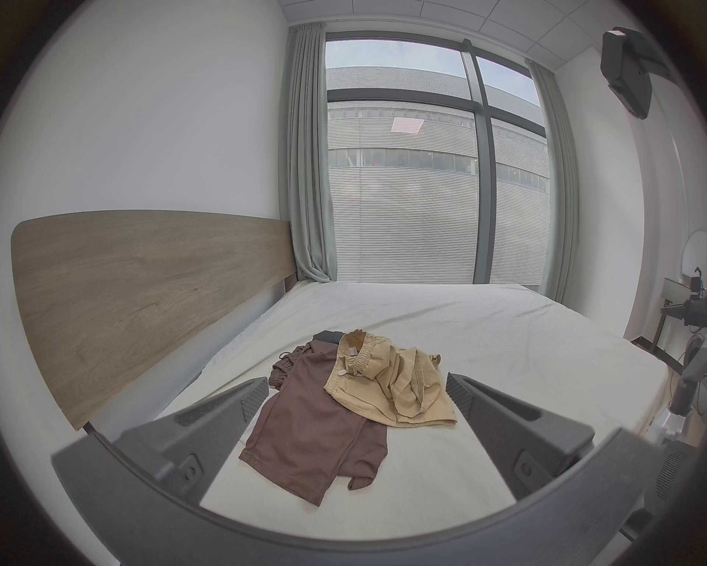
<question>Estimate the distance between the camera and pixel (511,247). In millimetres, please.</question>
<answer>1395 millimetres.</answer>
<question>How far apart are pixel (207,243) and pixel (364,279) in real space, point to point (millimetres)?</question>
<answer>1219 millimetres.</answer>
<question>What's the additional depth of pixel (207,243) compared with pixel (503,374) (millimetres)?</question>
<answer>124 millimetres.</answer>
<question>How far is it from pixel (445,298) over to pixel (503,374) (millimetres)?</question>
<answer>701 millimetres.</answer>
<question>Tell me the distance from the viewpoint to pixel (364,279). In millimetres, please.</question>
<answer>1624 millimetres.</answer>
<question>Are the camera and pixel (445,298) separated by more than 3000 millimetres? (yes/no)</question>
<answer>No.</answer>
